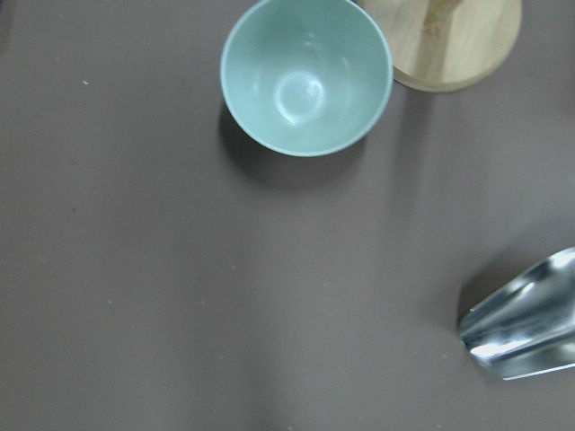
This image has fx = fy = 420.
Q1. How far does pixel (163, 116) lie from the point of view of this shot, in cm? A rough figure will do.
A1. 38 centimetres

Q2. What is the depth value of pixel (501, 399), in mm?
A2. 376 millimetres

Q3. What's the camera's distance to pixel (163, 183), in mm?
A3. 377 millimetres

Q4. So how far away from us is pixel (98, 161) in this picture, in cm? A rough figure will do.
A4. 38 centimetres

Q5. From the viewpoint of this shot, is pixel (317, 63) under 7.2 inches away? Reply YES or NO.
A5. NO

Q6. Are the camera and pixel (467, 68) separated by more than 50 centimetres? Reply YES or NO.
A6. NO

